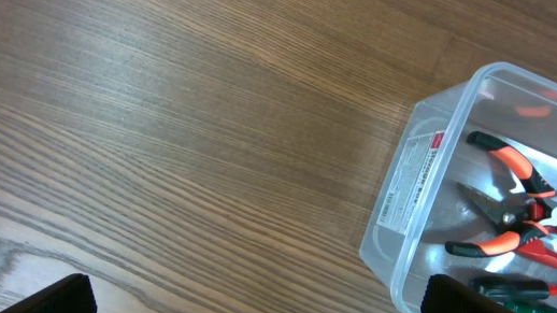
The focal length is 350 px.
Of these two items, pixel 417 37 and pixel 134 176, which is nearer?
pixel 134 176

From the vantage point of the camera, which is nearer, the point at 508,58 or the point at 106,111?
the point at 106,111

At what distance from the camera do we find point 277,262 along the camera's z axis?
0.321 m

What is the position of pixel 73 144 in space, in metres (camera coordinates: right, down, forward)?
(-0.179, -0.010, 0.296)

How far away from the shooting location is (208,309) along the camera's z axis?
0.313m

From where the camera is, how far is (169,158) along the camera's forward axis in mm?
307

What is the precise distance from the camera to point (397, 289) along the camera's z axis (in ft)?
0.775

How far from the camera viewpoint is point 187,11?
30.8 cm

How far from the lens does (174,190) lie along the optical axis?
308mm

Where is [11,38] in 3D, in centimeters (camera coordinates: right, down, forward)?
(-22.9, -10.1, 28.9)

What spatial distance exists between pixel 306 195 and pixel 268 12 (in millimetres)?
169

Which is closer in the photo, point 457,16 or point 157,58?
point 157,58

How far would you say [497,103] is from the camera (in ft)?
1.095

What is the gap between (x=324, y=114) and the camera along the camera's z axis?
1.067ft

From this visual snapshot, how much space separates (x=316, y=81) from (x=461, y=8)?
0.518 ft

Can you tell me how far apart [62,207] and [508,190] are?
1.371ft

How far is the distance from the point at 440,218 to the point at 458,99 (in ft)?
0.475

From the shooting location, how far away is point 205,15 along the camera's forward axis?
0.311 m

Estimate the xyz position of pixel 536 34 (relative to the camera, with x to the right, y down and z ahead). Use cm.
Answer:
(25.0, -11.8, 35.3)

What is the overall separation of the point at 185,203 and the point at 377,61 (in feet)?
0.721

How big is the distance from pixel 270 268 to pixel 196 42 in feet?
0.705
